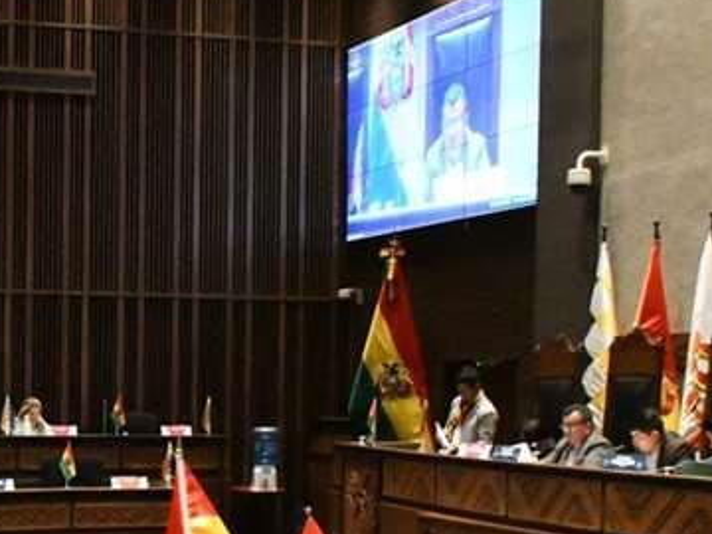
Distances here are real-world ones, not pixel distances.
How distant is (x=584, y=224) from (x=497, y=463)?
11.7 ft

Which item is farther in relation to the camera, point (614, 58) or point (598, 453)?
point (614, 58)

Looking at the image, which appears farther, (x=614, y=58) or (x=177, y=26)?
(x=177, y=26)

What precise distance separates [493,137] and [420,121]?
1385mm

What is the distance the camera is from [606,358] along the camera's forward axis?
9.44 m

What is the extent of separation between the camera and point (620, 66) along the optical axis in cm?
1064

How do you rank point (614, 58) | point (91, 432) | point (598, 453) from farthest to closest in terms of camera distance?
point (91, 432)
point (614, 58)
point (598, 453)

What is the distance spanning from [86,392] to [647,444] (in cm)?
822

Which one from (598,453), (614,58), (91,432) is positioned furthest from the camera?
(91,432)

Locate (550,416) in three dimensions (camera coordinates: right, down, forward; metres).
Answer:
(1.24, 0.96, 9.51)

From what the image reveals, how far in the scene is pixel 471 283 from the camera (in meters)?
12.8

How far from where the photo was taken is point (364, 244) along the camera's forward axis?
48.2 ft

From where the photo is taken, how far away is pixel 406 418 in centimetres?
960

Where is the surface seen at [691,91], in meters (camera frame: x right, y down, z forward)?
(2.19, -1.15, 9.86)

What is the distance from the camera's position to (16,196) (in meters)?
14.1

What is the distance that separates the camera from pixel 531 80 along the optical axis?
38.0ft

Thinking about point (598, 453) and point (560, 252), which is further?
point (560, 252)

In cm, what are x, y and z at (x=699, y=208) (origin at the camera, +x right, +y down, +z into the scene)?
(221, -38, 972)

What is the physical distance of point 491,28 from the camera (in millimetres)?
12307

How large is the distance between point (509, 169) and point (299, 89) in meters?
3.87

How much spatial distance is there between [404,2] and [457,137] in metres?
2.06

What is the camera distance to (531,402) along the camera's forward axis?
1102 centimetres

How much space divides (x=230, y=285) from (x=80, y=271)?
152 centimetres
